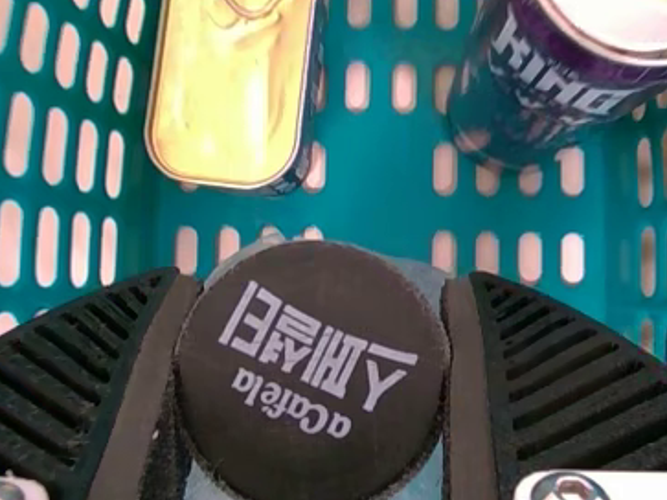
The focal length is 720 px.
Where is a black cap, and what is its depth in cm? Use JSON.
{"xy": [313, 352], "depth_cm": 10.0}
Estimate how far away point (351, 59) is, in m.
0.313
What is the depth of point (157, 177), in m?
0.308
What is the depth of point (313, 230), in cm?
30.7
